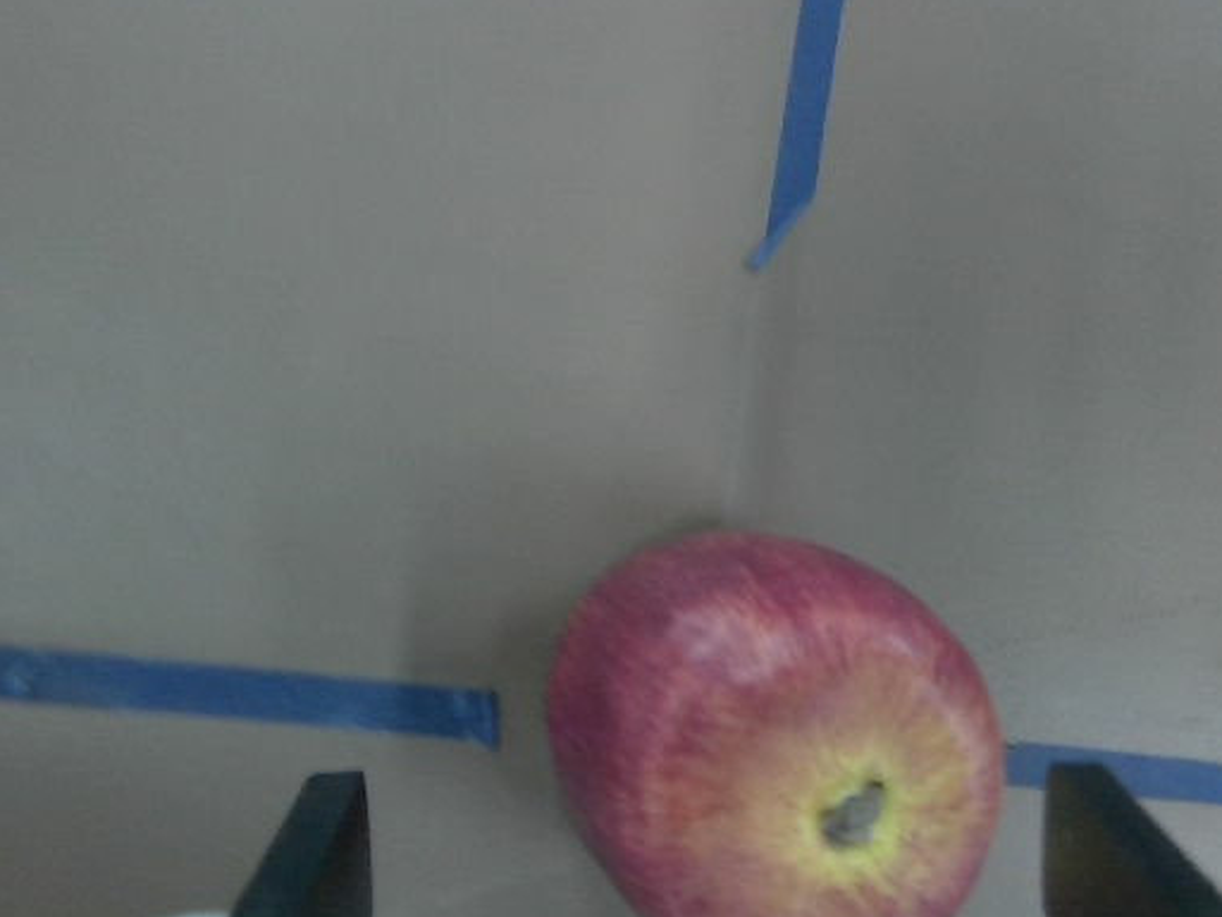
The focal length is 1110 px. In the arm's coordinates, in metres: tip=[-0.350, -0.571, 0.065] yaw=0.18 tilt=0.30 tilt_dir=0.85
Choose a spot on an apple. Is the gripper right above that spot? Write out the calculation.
Apple: pixel (774, 748)
Where the gripper would land: (674, 768)
Error right in the image ~ 0.015 m
Error up in the image ~ 0.003 m
Image right, in the arm's axes = (cos(yaw), sin(yaw)) = (cos(0.18), sin(0.18)) = (0.984, 0.179)
Image up, in the arm's axes = (-sin(yaw), cos(yaw)) = (-0.179, 0.984)
Move = error right * image right + error up * image up = 0.015 * (0.984, 0.179) + 0.003 * (-0.179, 0.984) = (0.014, 0.006) m
Target = tip + move = (-0.350, -0.571) + (0.014, 0.006) = (-0.336, -0.565) m
Distance to move = sqrt(0.014**2 + 0.006**2) = 0.015 m
Lined up (within 0.02 m)? 0.015 < 0.02, so yes
